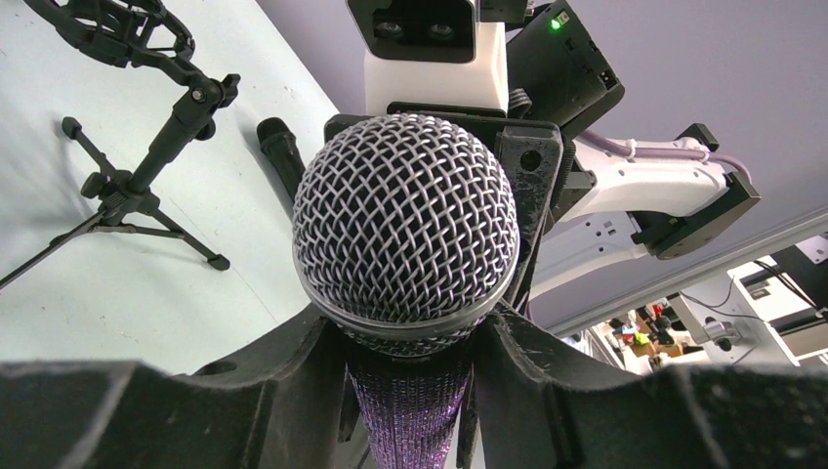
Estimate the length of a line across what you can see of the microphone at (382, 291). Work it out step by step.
Real size: about 4.0 cm
Endpoints: (306, 291), (504, 291)
Size in pixels = 504 - 306 = 198 px
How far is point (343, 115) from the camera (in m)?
0.166
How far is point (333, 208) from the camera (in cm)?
7.8
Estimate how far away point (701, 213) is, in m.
0.404
